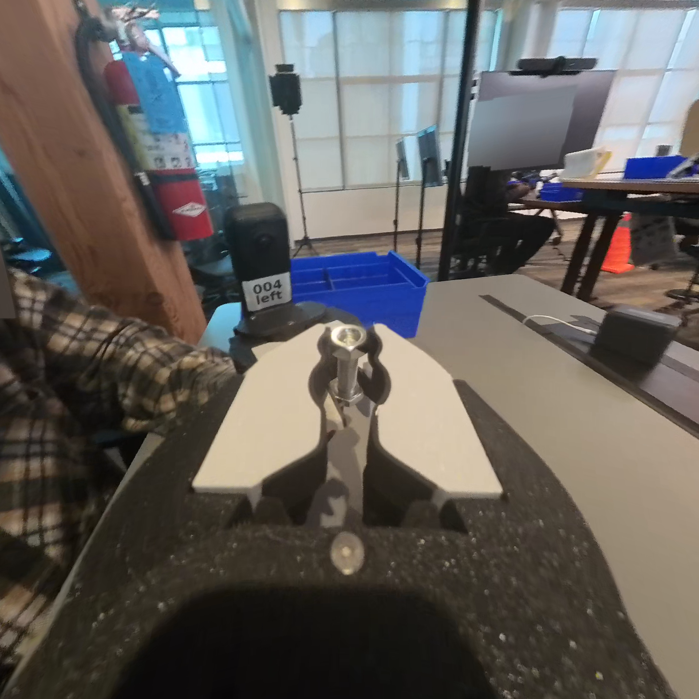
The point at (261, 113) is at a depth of 3.71 m.
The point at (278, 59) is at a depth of 3.72 m.
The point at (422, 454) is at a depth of 0.07 m.
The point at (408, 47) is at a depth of 3.89 m.
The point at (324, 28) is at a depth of 3.69 m.
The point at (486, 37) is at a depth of 3.97 m.
